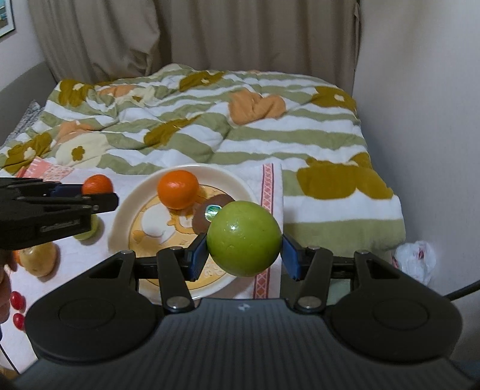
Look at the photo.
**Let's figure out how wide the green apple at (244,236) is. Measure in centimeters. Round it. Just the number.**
4

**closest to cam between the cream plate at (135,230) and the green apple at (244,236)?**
green apple

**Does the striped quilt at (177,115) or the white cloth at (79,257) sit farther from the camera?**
striped quilt

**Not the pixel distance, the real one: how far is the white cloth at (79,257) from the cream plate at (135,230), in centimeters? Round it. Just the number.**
11

